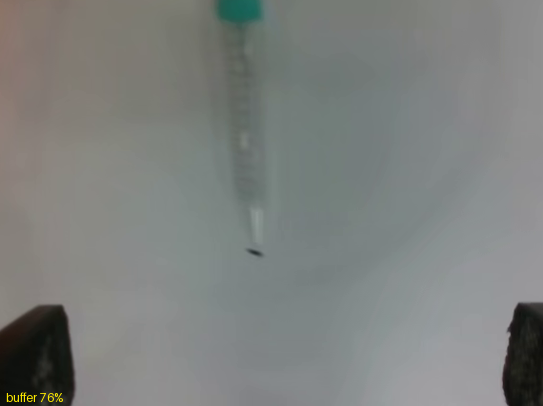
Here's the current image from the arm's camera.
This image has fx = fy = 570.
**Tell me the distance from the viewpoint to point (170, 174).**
It's roughly 27.2 centimetres from the lens.

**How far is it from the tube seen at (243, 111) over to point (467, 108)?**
It comes to 10.4 centimetres.

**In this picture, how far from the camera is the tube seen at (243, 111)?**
I'd estimate 26.9 centimetres.

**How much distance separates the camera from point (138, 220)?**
Approximately 27.5 centimetres.

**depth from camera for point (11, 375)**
Looks like 9.3 centimetres.

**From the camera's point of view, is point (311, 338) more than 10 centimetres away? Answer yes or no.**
yes

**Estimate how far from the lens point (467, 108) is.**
The depth is 26.9 centimetres.

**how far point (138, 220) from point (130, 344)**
I get 6.2 centimetres.

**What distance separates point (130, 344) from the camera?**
28.2 centimetres, roughly.

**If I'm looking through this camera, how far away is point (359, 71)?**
About 26.7 centimetres.

